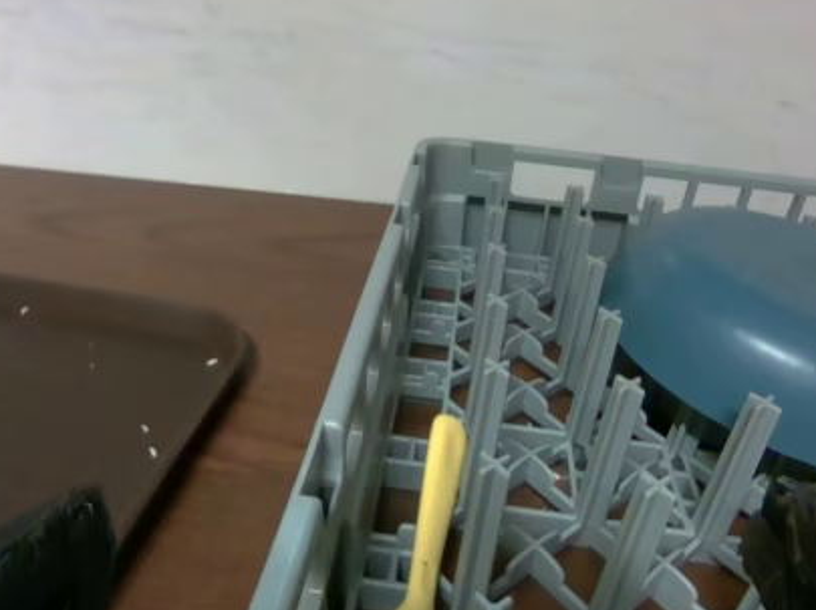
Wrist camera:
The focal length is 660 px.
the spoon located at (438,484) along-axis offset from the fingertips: 15.3 centimeters
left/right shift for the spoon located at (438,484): Right: 0.7 centimeters
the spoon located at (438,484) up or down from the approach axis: Down
